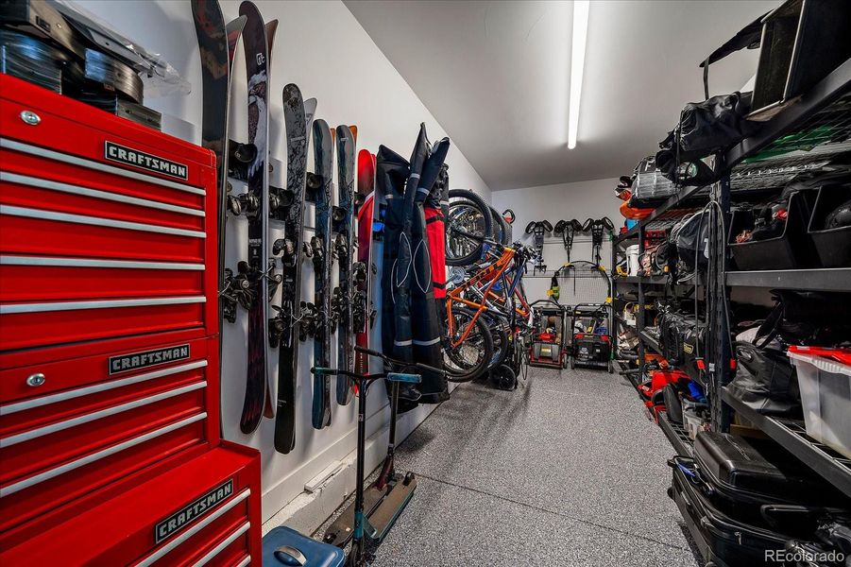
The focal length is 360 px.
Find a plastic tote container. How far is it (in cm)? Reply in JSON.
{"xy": [825, 394], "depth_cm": 109.1}
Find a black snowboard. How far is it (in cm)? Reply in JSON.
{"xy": [291, 263], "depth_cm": 140.0}
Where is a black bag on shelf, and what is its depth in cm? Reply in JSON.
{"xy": [705, 136], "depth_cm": 145.4}
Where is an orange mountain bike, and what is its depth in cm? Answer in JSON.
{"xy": [485, 312], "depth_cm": 281.4}
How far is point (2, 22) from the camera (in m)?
0.688
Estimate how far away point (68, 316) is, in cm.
70.6
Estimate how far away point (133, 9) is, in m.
1.056
